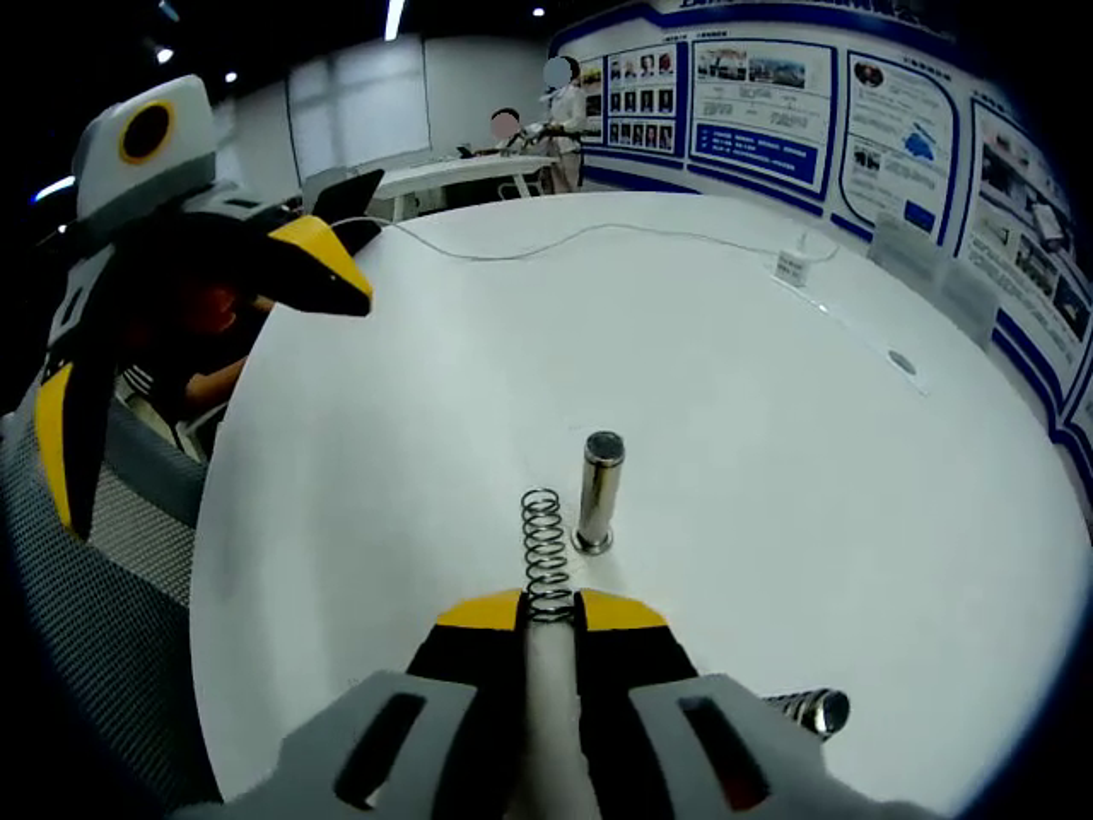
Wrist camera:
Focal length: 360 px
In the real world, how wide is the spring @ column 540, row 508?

1.6 centimetres

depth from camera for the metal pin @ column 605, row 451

9.5 centimetres

